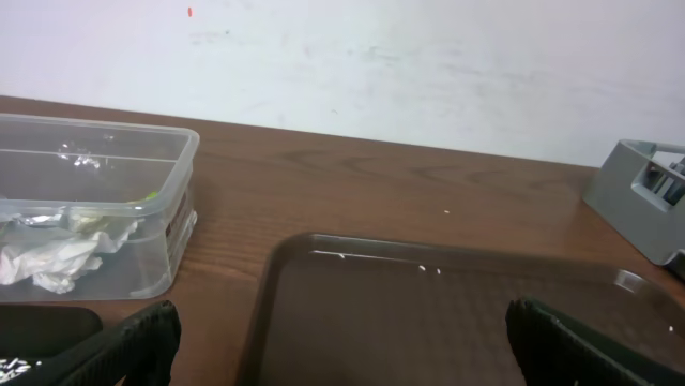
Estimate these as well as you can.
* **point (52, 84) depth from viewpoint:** 55.6cm
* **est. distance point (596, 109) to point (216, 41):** 63.8cm
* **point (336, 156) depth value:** 54.3cm
